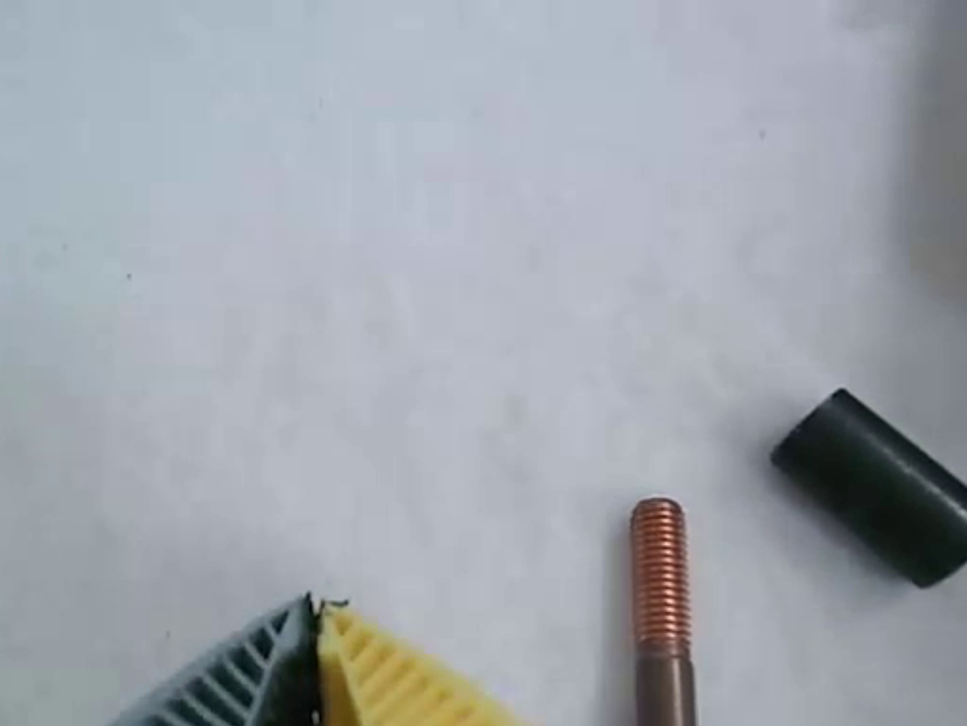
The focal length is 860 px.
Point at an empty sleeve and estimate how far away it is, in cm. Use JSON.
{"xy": [874, 485], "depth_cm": 16.7}
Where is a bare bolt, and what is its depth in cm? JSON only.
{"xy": [665, 666], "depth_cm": 16.4}
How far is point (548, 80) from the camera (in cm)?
22.9
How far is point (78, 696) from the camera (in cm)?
18.9
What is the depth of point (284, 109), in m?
0.247
